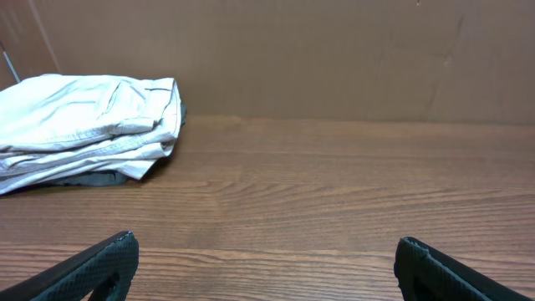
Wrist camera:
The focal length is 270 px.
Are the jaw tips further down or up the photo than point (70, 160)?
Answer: down
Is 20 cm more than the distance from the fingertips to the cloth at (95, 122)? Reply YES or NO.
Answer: NO
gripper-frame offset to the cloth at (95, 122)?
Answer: left by 24.7 cm / down by 6.0 cm / forward by 29.3 cm
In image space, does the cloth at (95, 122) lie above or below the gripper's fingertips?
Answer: above
